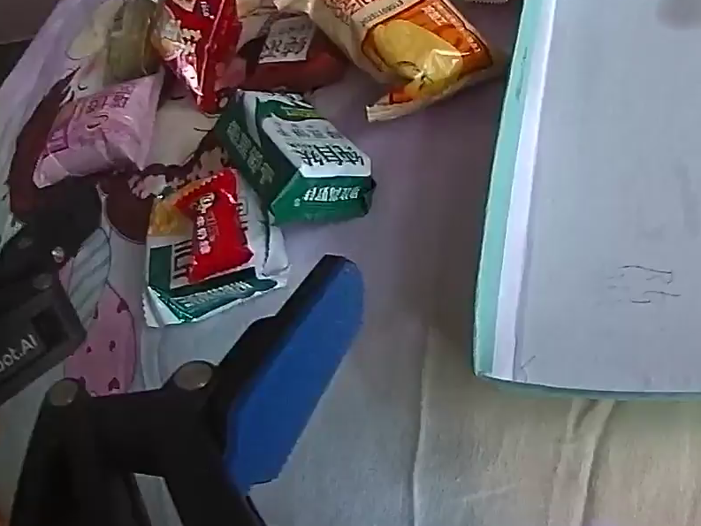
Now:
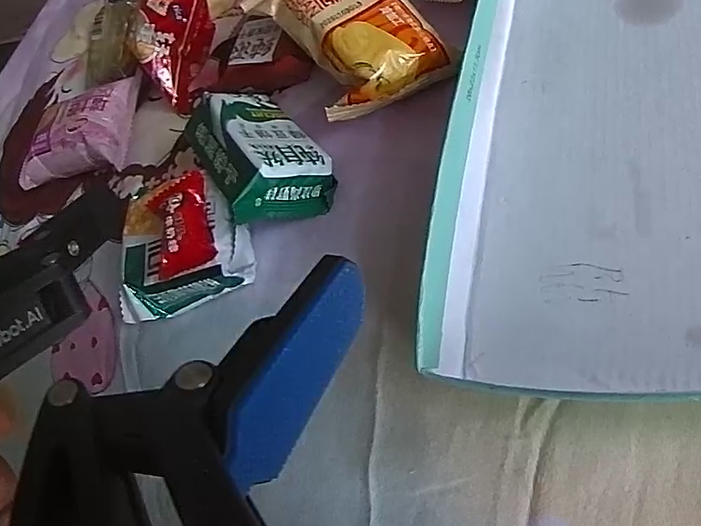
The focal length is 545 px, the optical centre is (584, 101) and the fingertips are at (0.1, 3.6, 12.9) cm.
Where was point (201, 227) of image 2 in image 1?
[234, 229]
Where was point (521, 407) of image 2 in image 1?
[573, 409]
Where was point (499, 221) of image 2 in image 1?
[547, 223]
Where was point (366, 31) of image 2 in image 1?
[408, 30]
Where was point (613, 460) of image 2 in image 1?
[667, 460]
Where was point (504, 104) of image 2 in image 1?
[548, 107]
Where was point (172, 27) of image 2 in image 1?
[199, 24]
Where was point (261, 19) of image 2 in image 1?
[294, 17]
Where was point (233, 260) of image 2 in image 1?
[268, 262]
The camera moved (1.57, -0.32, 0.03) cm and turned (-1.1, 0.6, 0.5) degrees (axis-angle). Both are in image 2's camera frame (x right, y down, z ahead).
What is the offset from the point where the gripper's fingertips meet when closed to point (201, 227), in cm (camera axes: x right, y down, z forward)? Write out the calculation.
Match in image 1: (234, 229)
Lens distortion: too large to triangulate
Estimated depth ≈ 16.3 cm
Right of the camera ≈ -14.4 cm
Down from the camera ≈ 4.7 cm
From the fingertips = (right, down, depth) - fingertips = (-14.4, 4.7, 16.3) - (0.1, 3.6, 12.9) = (-14.5, 1.1, 3.4) cm
Would the fingertips close on that exact spot? no
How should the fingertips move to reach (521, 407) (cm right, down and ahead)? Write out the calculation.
Match in image 1: (573, 409)
Lens distortion: too large to triangulate
Estimated depth ≈ 15.3 cm
Right of the camera ≈ -2.0 cm
Down from the camera ≈ 9.7 cm
From the fingertips = (right, down, depth) - fingertips = (-2.0, 9.7, 15.3) - (0.1, 3.6, 12.9) = (-2.1, 6.1, 2.4) cm
Would the fingertips close on that exact spot? no
